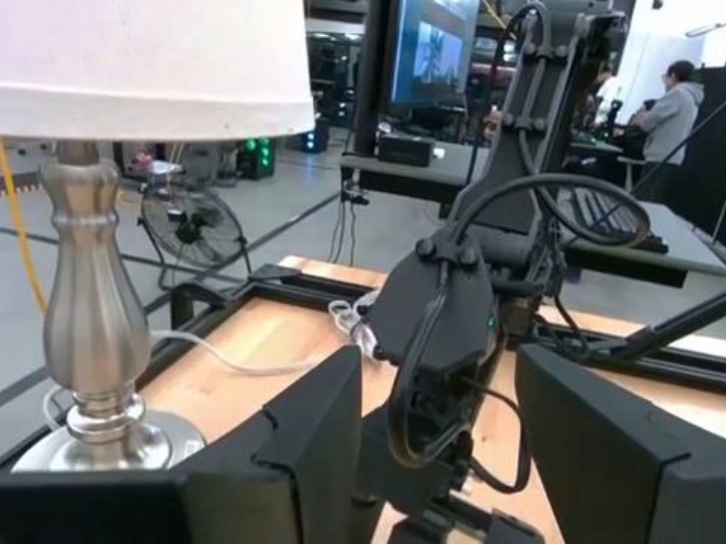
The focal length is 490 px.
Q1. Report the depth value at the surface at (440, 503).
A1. 311 millimeters

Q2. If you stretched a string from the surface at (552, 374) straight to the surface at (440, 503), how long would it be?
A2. 262 millimeters

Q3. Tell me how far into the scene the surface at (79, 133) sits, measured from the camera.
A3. 167 millimeters

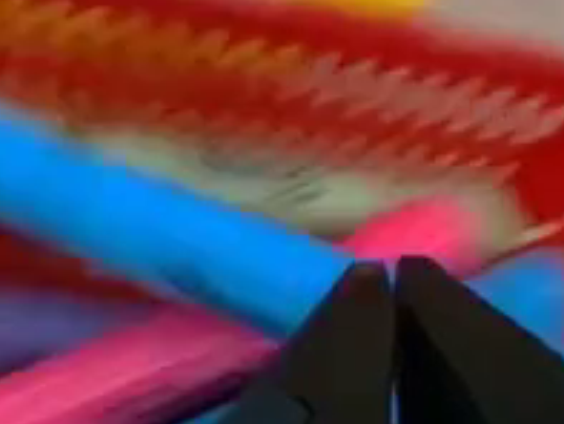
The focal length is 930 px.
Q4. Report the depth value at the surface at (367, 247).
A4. 157 millimeters

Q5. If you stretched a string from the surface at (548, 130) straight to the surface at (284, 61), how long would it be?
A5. 57 millimeters

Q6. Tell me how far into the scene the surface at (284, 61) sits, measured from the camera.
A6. 163 millimeters

